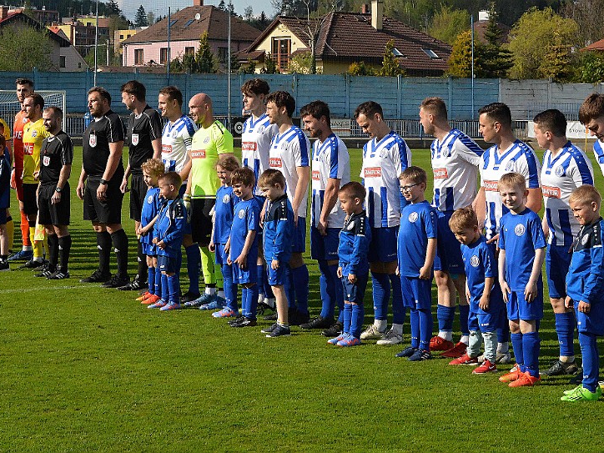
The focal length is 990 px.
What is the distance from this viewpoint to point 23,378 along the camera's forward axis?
21.9 feet

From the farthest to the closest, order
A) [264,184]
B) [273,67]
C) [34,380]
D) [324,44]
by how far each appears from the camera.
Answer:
[324,44], [273,67], [264,184], [34,380]

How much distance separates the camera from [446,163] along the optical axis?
755cm

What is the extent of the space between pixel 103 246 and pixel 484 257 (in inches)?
196

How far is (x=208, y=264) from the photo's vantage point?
9464 mm

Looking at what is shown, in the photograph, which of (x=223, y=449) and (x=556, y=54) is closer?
(x=223, y=449)

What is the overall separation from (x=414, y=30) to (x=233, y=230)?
6834cm

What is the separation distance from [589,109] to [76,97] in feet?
128

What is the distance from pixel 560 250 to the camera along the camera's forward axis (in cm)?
669

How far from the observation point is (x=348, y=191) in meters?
7.60

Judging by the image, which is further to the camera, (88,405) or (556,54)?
(556,54)

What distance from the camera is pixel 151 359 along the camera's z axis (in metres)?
7.22

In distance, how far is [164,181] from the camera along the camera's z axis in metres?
9.12

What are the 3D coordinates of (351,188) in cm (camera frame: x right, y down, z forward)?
(38, -30, 760)

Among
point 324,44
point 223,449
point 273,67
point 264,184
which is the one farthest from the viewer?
point 324,44

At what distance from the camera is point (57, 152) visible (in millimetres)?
10766

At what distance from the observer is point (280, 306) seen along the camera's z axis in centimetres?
810

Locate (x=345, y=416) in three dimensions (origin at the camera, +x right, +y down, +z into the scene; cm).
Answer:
(26, 112, 581)

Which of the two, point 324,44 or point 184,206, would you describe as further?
point 324,44

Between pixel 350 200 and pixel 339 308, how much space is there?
1606 mm

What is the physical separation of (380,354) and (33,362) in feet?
8.38

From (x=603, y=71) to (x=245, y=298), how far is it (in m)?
50.8

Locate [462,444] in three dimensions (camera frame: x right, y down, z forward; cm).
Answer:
(86, 117, 531)
